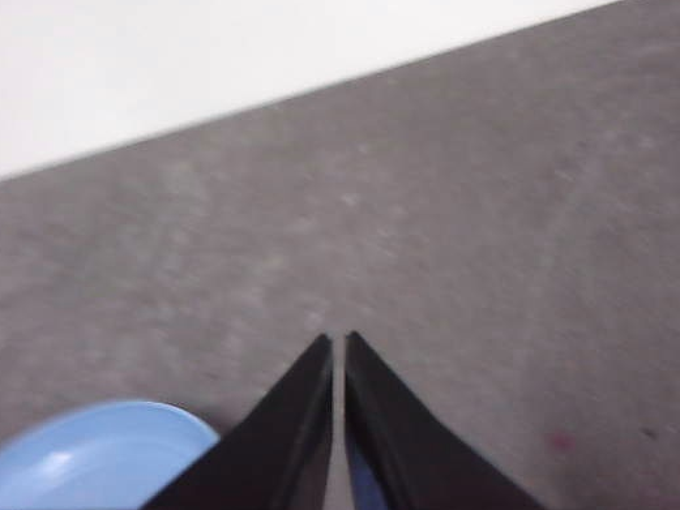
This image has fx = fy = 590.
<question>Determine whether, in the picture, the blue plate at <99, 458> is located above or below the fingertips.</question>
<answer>below</answer>
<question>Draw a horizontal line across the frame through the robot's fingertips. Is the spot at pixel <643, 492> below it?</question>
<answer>yes</answer>
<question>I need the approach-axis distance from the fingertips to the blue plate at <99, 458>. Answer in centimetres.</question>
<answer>15.6 centimetres</answer>
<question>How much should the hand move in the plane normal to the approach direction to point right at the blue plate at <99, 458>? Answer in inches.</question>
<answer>5.2 inches to the left; 7.0 inches down</answer>
